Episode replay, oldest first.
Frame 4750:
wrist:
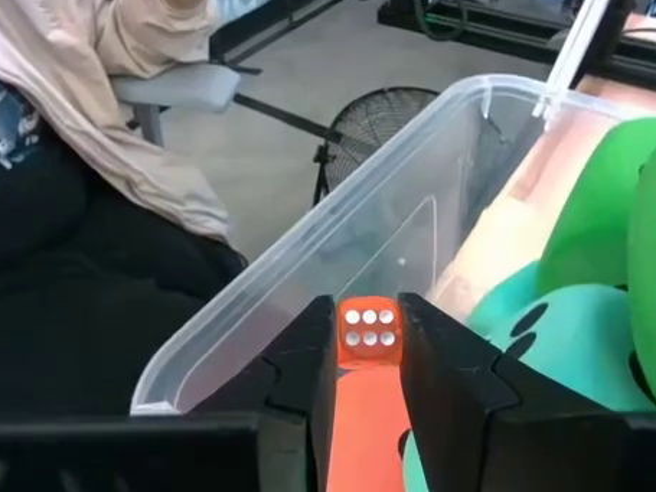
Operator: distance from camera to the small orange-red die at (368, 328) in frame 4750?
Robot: 9.8 centimeters
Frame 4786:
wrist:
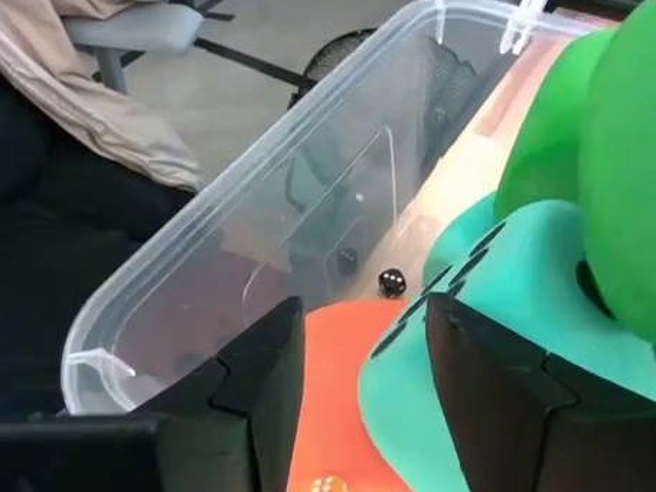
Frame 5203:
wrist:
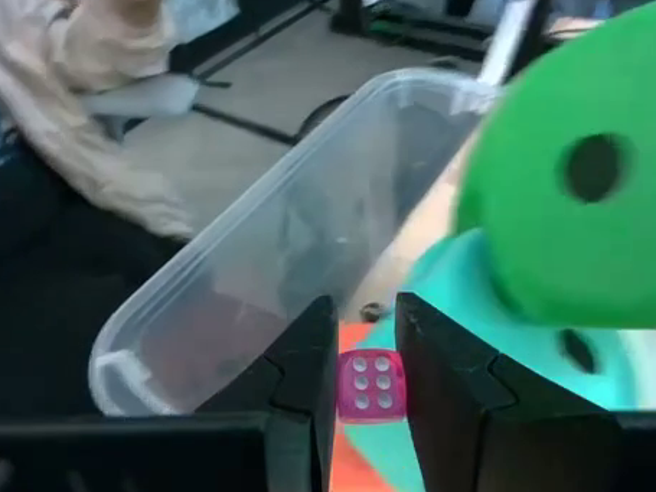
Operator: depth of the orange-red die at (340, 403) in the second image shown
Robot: 19.5 centimeters
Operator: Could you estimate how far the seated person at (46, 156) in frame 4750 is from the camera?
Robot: 64.7 centimeters
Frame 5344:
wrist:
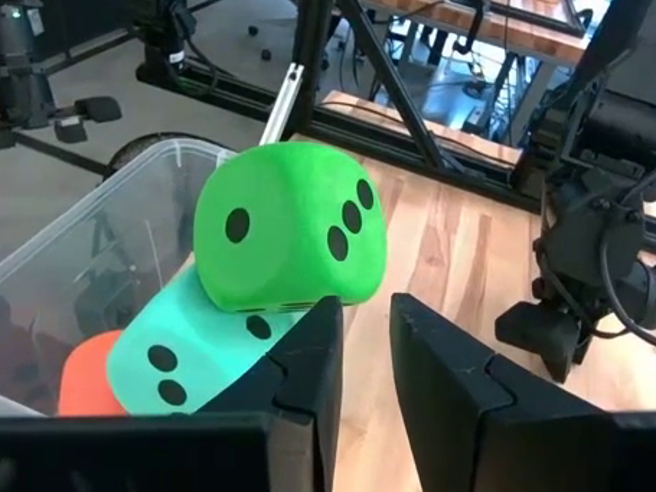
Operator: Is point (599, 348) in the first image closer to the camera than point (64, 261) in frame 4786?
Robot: Yes
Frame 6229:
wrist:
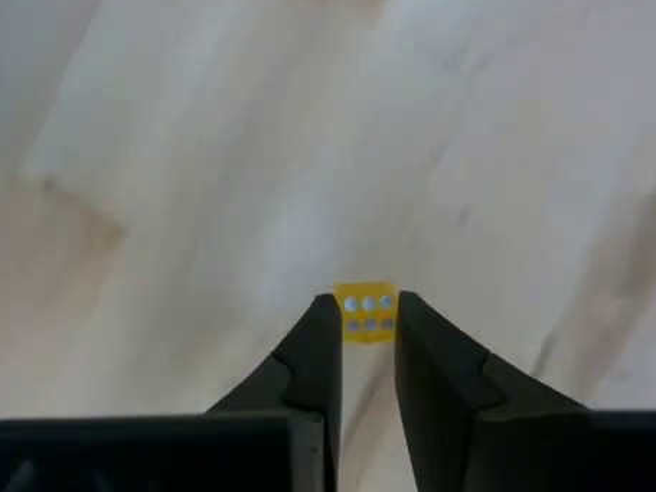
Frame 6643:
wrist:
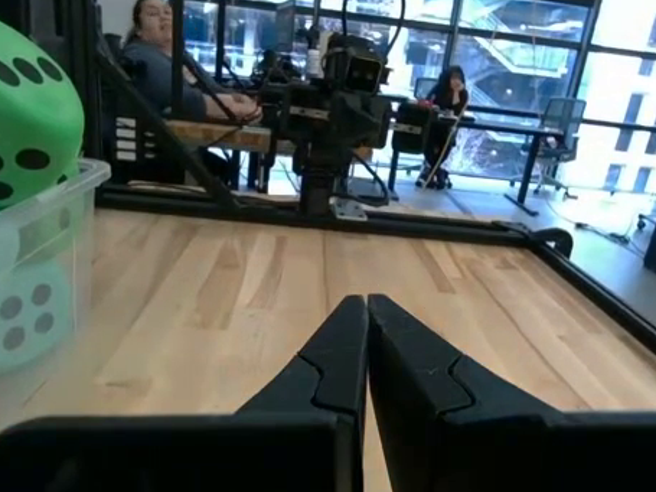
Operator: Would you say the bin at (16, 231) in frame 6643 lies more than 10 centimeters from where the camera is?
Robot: Yes
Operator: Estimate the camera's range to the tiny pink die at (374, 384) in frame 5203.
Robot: 9.2 centimeters
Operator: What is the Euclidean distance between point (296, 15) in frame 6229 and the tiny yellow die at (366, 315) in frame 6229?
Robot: 10.3 centimeters
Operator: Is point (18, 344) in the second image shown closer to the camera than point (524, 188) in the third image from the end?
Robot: Yes
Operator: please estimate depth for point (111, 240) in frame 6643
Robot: 62.3 centimeters
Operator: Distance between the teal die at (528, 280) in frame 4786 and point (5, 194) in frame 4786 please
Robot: 67.0 centimeters
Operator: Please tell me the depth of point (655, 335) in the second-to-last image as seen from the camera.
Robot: 13.9 centimeters
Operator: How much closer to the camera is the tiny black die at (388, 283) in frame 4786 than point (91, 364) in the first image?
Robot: 22.3 centimeters
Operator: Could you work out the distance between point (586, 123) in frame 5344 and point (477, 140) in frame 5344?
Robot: 45.9 centimeters
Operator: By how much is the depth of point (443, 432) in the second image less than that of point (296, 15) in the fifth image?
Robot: 3.7 centimeters
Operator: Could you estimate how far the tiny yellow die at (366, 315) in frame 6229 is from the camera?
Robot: 10.6 centimeters
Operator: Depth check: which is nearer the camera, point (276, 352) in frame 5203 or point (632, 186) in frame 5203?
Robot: Point (276, 352) in frame 5203
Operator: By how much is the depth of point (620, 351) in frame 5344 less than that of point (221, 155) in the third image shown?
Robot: 134.4 centimeters
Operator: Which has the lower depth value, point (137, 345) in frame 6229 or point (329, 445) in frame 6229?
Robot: Point (329, 445) in frame 6229
